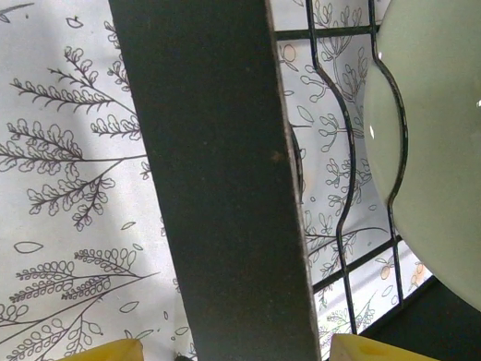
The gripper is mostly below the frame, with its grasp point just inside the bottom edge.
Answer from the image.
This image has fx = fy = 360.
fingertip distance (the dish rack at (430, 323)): 99 millimeters
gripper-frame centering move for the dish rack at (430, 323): 82 millimeters to the right, 30 millimeters down
